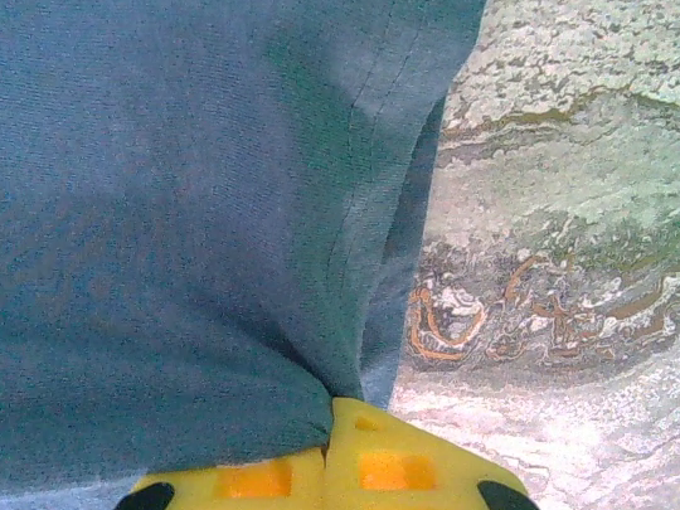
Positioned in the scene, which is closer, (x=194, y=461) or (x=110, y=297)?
(x=194, y=461)

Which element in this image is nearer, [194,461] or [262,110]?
[194,461]

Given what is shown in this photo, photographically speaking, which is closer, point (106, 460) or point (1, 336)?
point (106, 460)

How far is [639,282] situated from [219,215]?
4.25 inches

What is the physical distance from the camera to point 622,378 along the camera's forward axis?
0.461ft

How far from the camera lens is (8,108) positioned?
3.53 inches

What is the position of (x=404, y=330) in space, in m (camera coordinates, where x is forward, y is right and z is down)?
(0.127, 0.016, 0.019)

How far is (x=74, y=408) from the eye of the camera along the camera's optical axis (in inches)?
3.04

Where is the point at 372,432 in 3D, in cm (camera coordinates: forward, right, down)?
(7.9, 0.5, 2.8)

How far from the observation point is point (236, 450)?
0.072m

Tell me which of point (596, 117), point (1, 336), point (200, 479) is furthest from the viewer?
point (596, 117)

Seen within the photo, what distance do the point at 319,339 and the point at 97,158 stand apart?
0.056 metres

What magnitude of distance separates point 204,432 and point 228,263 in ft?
0.114

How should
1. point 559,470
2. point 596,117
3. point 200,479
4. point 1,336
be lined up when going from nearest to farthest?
point 200,479 → point 1,336 → point 596,117 → point 559,470

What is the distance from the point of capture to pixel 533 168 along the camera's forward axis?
0.380 ft

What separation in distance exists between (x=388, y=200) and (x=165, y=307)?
50 mm

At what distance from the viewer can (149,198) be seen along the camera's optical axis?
96 millimetres

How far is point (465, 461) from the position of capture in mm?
70

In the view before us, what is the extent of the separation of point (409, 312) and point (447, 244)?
20mm

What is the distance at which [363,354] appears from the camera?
0.124 meters

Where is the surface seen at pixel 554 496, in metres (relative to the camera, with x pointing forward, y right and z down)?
(0.153, 0.065, 0.074)

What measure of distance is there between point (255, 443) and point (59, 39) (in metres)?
0.080

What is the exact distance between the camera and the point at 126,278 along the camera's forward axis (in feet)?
0.309
